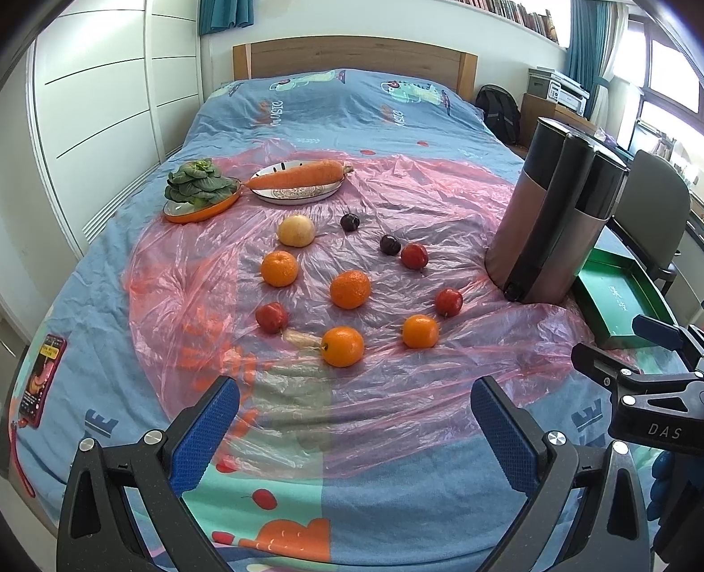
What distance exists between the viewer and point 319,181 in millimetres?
499

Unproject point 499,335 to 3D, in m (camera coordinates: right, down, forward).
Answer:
(0.167, 0.054, 0.276)

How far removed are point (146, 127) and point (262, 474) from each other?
146.9cm

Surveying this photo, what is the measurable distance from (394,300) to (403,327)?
0.153 ft

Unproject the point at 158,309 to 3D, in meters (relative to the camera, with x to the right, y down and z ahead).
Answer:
(-0.234, 0.026, 0.272)

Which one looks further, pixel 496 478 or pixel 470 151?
pixel 470 151

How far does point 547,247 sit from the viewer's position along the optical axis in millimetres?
220

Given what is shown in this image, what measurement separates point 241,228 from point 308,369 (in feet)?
0.858

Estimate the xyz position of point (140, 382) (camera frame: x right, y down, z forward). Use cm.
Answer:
(-23.3, 10.2, 22.1)

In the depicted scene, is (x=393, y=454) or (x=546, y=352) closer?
(x=393, y=454)

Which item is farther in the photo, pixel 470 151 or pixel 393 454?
pixel 470 151

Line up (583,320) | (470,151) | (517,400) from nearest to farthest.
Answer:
(517,400) < (583,320) < (470,151)

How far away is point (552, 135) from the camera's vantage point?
205mm

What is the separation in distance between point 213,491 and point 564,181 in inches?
15.80

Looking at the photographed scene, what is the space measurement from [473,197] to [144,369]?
58.4cm

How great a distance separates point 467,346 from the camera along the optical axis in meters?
0.268

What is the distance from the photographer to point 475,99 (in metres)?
1.422

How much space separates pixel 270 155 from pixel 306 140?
221 mm

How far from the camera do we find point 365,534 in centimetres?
14.7

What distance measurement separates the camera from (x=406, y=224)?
1.341 ft

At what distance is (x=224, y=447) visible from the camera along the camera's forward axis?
18.9cm

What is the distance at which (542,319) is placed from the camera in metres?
0.285

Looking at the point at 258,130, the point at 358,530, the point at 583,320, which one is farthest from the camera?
the point at 258,130
